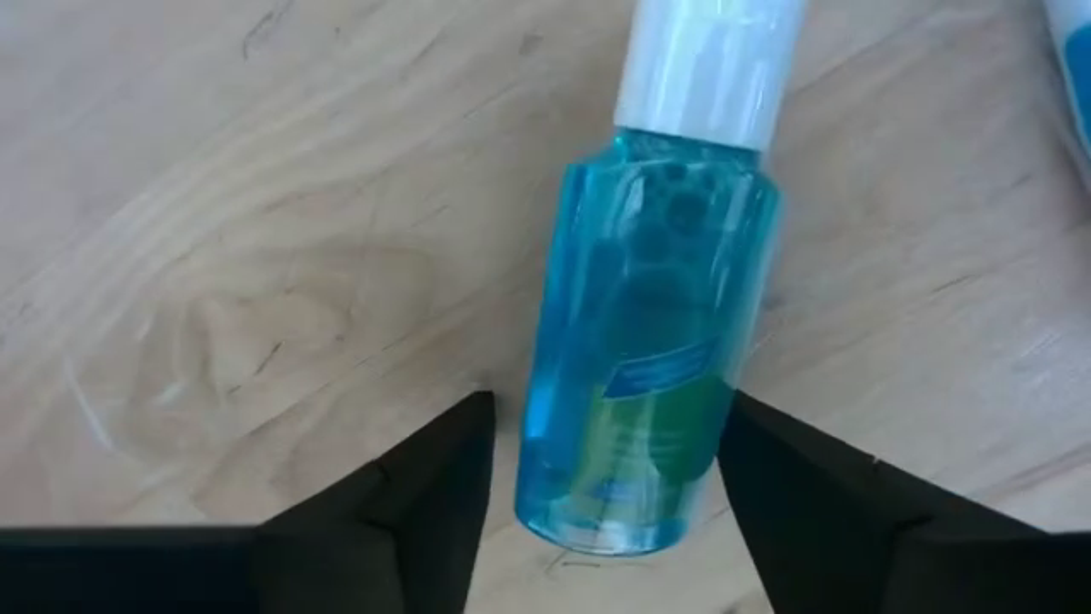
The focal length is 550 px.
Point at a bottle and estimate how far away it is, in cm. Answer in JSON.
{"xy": [665, 231], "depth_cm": 7.0}
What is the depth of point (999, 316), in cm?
9.0
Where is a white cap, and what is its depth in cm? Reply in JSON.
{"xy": [710, 45], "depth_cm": 6.7}
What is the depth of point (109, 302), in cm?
8.7
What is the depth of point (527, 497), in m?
0.083
